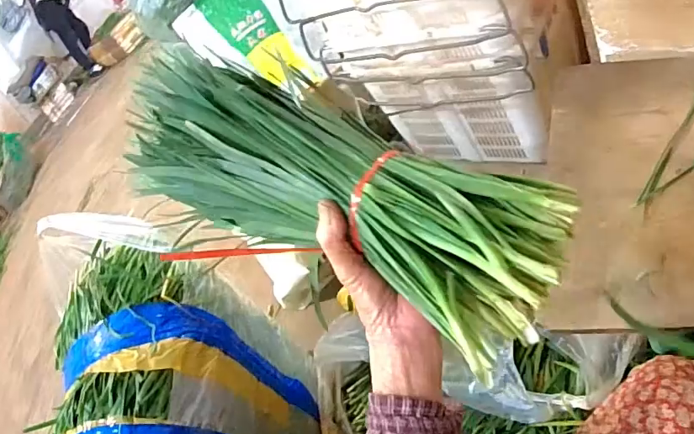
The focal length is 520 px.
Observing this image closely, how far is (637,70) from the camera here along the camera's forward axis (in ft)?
2.140

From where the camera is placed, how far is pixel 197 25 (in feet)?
4.395

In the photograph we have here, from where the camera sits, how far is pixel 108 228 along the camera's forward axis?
770mm

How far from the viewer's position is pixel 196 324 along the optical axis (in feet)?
2.267

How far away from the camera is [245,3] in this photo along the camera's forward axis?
138.1cm

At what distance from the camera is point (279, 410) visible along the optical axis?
76.6 centimetres

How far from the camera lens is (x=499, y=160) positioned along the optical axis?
3.928 feet

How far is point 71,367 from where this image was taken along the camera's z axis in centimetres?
72.8

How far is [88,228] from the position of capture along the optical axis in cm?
75.2

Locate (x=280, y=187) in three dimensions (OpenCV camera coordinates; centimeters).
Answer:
(-4.9, -2.1, 37.5)
